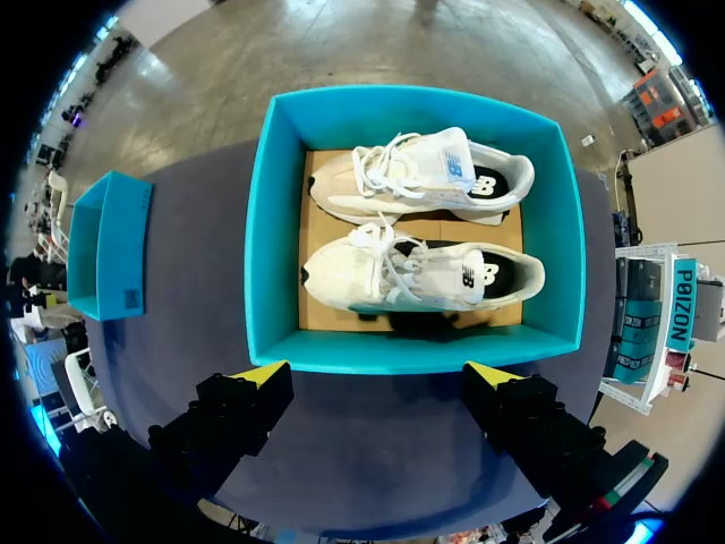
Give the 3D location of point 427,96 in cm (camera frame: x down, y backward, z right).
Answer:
(-20.5, -20.7, 5.5)

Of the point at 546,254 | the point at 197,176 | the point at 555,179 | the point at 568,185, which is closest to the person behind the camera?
the point at 568,185

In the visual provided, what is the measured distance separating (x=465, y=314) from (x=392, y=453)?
0.927 feet

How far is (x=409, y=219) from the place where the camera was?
336 mm

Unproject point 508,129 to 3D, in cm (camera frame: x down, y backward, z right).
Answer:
(-20.1, -24.0, 17.5)

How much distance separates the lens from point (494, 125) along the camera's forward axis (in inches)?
9.40

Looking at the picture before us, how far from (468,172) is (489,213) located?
0.13m

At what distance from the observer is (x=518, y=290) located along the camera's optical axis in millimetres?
259

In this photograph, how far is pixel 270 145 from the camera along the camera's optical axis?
21.0 cm

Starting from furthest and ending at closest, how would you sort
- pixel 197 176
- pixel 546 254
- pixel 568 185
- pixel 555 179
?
pixel 197 176 → pixel 546 254 → pixel 555 179 → pixel 568 185

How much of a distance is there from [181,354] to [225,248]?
24.7cm

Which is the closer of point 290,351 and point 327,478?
point 290,351

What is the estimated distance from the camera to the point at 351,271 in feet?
0.85

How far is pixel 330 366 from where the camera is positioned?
0.20 m

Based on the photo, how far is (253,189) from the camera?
0.656ft

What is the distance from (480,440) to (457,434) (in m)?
0.06

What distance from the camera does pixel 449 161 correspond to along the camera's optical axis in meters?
0.20

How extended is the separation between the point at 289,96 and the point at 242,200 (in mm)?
203

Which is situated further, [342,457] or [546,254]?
[342,457]

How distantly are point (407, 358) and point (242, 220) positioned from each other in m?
0.33

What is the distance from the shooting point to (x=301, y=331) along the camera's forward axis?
0.33 meters

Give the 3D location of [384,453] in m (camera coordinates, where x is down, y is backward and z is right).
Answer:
(0.315, -0.346, 0.011)

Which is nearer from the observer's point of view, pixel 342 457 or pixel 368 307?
pixel 368 307
